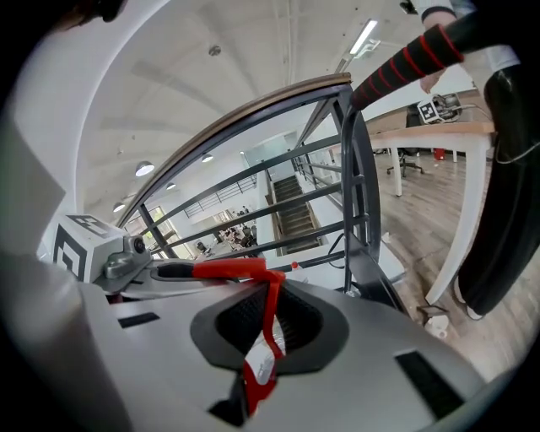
**Camera distance of the point at column 228, row 192? (in centimetres) Just the number.**
716.6

**For the log: distance between the point at column 337, row 278 and the point at column 263, row 166? (in centimetres) Just the number.**
67.7

**Which sits closer to the camera, the point at column 337, row 278 or the point at column 230, row 159, in this frame?**
point at column 337, row 278

**If I'm looking through this camera, how far away is the point at column 369, row 156? (in centimetres) Just the number.**
38.5

**The point at column 263, row 166 further away than the point at column 315, row 265?**
No.

**what depth is the point at column 231, row 105 at
(in centimetres) Just the number.**
394.1

**Not the pixel distance, the real one: how far is the point at column 228, row 192 from the point at column 369, row 156? (in centimetres) Just the number.**
744.7

